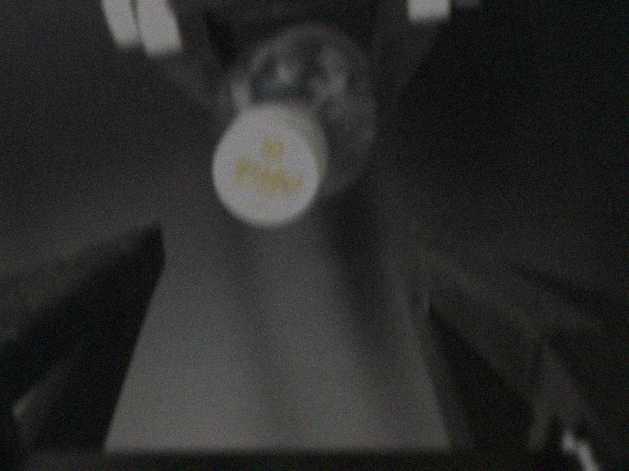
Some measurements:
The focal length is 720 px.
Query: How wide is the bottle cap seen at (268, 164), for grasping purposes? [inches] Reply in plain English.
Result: Edge to edge, the bottle cap seen at (268, 164) spans 1.3 in.
